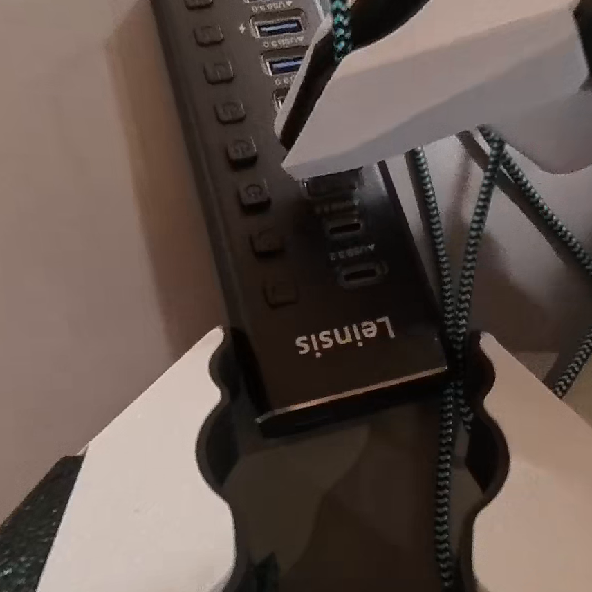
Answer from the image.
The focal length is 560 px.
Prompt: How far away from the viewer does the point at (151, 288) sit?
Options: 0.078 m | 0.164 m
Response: 0.164 m

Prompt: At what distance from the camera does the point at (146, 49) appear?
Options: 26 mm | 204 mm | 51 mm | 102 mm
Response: 204 mm

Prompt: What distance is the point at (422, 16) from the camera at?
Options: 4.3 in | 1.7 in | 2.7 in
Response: 4.3 in

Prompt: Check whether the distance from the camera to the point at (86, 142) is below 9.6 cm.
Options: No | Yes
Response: No

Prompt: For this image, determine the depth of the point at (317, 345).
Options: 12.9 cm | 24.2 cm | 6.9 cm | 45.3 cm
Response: 12.9 cm

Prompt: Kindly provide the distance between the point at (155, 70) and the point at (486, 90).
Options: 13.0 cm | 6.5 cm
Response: 13.0 cm

